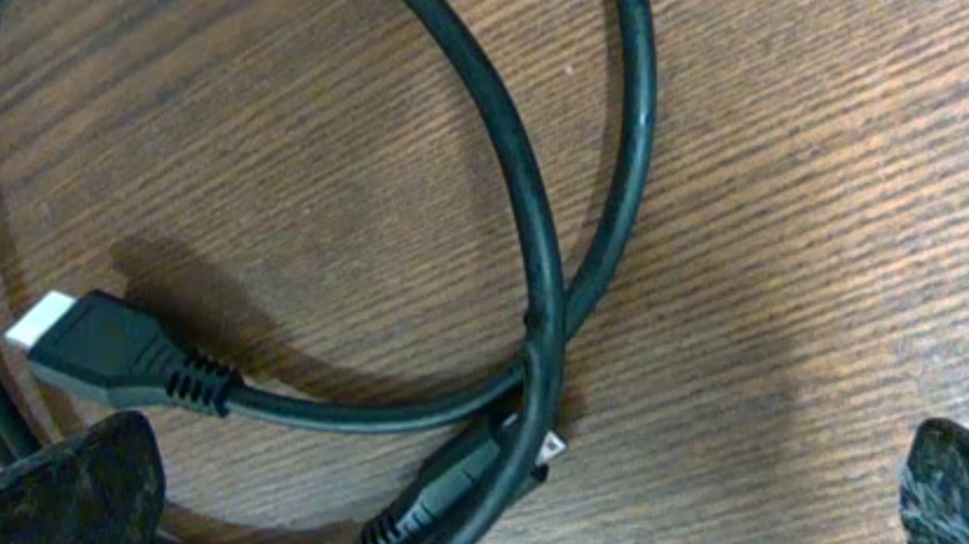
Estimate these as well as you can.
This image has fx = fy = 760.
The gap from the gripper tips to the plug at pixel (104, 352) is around 11.2 centimeters.
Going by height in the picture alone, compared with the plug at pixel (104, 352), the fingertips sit lower.
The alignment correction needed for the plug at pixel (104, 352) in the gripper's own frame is 9.1 centimeters left and 2.7 centimeters down.
